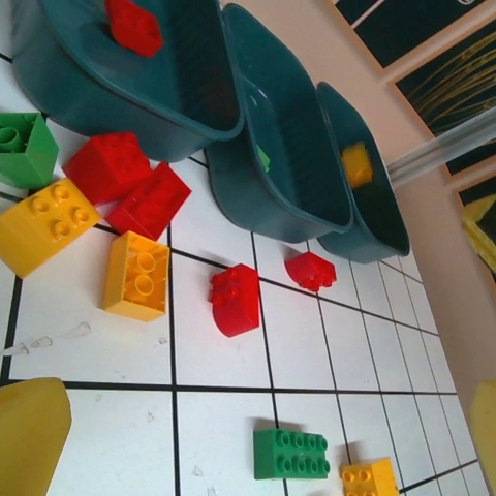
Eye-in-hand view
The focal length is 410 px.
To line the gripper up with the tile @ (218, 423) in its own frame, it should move 3 centimetres left and 16 centimetres down.
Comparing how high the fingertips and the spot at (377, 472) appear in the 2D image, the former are higher.
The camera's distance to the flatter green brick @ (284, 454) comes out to 29 centimetres.
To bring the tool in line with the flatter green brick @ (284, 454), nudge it right.
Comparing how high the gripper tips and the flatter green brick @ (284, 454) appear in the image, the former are higher.
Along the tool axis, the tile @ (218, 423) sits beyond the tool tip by 13 centimetres.
